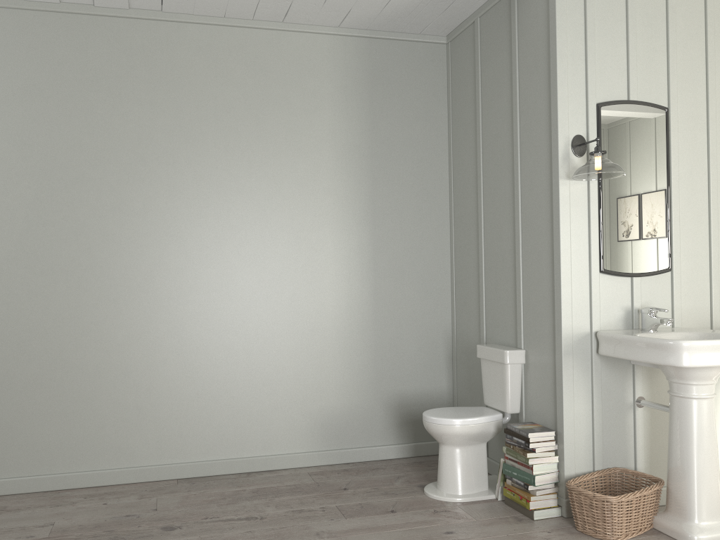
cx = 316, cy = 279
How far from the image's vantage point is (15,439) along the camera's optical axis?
3495 mm

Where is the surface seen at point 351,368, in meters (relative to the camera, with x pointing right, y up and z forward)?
(0.23, -0.57, 3.98)

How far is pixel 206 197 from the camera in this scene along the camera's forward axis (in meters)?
3.76

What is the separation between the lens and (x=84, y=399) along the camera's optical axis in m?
3.59

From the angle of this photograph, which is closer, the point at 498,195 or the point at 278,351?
the point at 498,195

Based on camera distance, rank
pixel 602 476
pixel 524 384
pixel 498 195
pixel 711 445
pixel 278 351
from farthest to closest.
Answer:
pixel 278 351, pixel 498 195, pixel 524 384, pixel 602 476, pixel 711 445

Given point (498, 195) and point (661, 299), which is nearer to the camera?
point (661, 299)

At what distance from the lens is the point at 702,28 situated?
10.6ft

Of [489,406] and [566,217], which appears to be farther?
[489,406]

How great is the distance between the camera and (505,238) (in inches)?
138

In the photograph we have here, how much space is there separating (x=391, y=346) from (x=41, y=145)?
2430mm

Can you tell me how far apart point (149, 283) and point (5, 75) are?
1.40 metres

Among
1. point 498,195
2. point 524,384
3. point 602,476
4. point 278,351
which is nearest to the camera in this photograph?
point 602,476

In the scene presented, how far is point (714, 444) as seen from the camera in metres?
2.74

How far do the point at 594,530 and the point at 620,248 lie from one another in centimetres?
134

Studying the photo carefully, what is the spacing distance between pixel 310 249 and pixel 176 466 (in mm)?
1538

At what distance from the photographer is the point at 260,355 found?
3837 millimetres

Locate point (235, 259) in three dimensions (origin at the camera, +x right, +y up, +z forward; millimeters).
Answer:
(-493, 126, 3804)

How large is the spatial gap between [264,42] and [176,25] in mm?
530

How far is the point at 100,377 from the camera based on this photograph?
3608 millimetres

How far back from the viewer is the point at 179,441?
3.72 m

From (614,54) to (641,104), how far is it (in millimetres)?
284

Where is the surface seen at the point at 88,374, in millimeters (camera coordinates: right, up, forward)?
(-1316, -547, 3593)
